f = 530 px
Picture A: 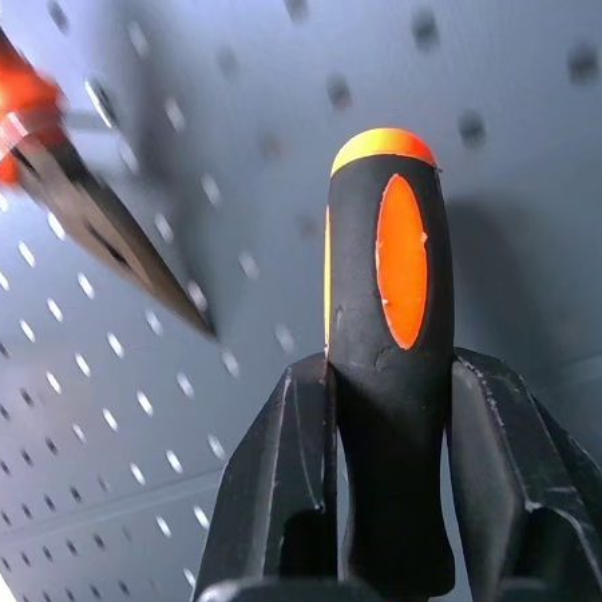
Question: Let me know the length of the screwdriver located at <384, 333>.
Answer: 8.0cm

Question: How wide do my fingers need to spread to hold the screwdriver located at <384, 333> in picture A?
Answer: 2.1cm

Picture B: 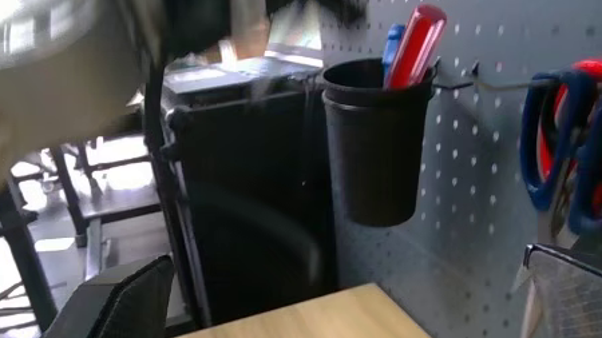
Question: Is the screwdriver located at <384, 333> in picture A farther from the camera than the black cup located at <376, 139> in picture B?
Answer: no

